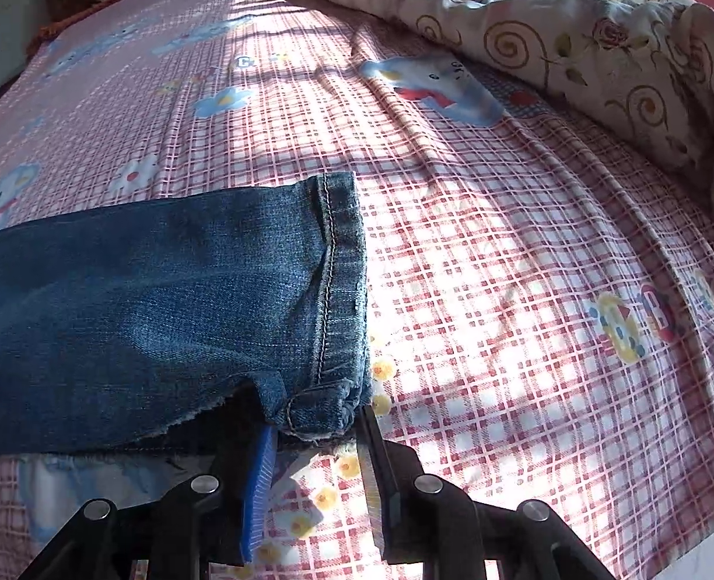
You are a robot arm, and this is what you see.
Prompt: depth of the bed near x=523, y=300
No need to be exact.
Response: Approximately 16cm.

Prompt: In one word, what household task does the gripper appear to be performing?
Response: Folding

Prompt: Point x=479, y=329: how much farther than point x=544, y=436? No need to be exact.
Response: Approximately 3cm.

Prompt: So how far away from us is the folded pants near x=109, y=312 in this picture? No need to be exact.
Response: Approximately 15cm.

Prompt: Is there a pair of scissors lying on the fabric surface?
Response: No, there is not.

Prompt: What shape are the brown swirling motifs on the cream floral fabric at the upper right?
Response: Spiral

Prompt: Is point x=235, y=37 or is the hem near x=336, y=294 the farther one from the camera?
Response: Point x=235, y=37.

